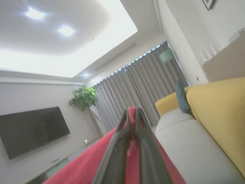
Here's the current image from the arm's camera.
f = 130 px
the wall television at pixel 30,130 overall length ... 1.21 meters
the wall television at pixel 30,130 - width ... 0.72 meters
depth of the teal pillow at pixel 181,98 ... 1.80 meters
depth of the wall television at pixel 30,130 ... 2.26 meters
